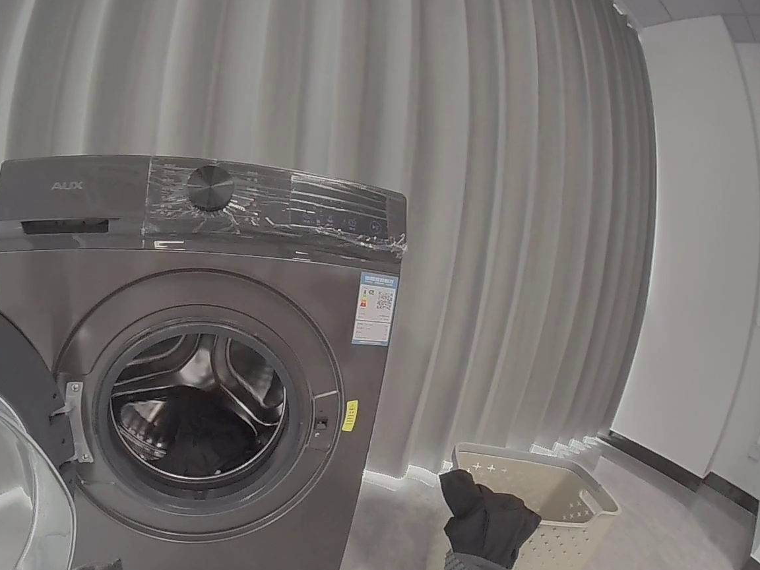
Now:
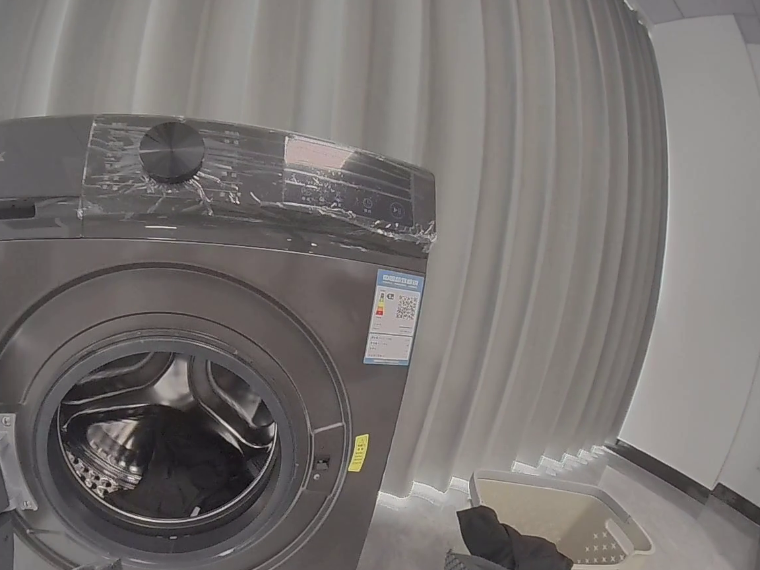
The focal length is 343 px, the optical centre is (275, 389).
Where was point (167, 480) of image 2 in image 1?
[193, 449]
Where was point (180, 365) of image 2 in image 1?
[202, 353]
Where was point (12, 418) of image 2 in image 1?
[79, 385]
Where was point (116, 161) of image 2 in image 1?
[169, 194]
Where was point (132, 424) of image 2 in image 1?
[159, 405]
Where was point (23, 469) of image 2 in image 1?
[84, 427]
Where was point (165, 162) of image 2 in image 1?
[205, 196]
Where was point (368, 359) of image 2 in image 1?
[355, 340]
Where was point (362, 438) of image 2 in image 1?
[352, 403]
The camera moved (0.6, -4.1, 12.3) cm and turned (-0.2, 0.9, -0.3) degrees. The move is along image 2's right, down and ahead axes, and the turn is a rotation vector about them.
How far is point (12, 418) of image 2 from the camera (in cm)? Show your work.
In image 1: (79, 385)
Lens distortion: too large to triangulate
Depth ~ 32.4 cm
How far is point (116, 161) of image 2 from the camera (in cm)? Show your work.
In image 1: (169, 194)
Lens distortion: too large to triangulate
Depth ~ 25.8 cm
